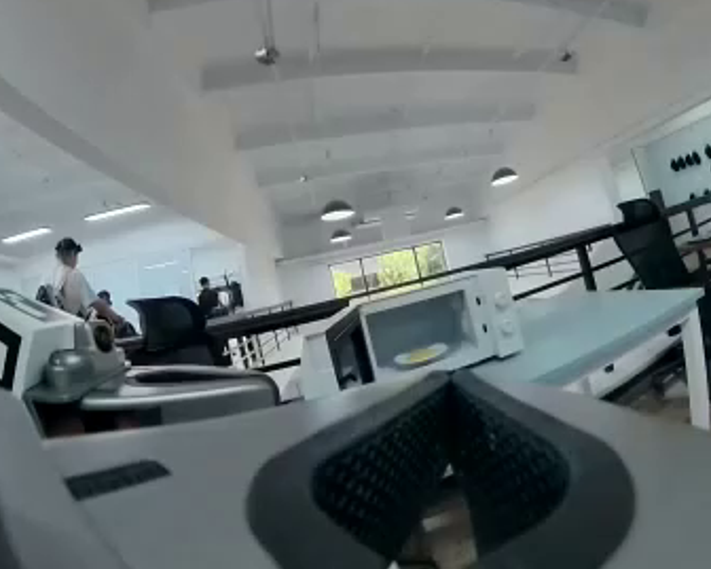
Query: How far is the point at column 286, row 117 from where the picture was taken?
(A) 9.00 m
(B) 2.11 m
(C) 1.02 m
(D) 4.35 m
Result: (D) 4.35 m
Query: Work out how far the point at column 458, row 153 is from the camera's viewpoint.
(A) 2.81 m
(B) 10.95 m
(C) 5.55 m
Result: (C) 5.55 m
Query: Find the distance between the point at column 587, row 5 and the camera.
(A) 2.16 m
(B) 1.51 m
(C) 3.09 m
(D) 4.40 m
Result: (A) 2.16 m
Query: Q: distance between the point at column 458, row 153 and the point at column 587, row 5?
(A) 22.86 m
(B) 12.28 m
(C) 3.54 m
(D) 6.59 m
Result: (C) 3.54 m
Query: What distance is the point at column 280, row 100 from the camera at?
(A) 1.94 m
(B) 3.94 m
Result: (B) 3.94 m
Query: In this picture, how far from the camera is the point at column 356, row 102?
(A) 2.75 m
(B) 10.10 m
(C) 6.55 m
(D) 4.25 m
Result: (D) 4.25 m
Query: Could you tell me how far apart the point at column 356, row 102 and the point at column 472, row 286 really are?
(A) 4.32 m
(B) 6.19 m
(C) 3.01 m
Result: (A) 4.32 m
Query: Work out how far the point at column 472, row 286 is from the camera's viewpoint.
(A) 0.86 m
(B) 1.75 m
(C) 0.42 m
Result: (A) 0.86 m
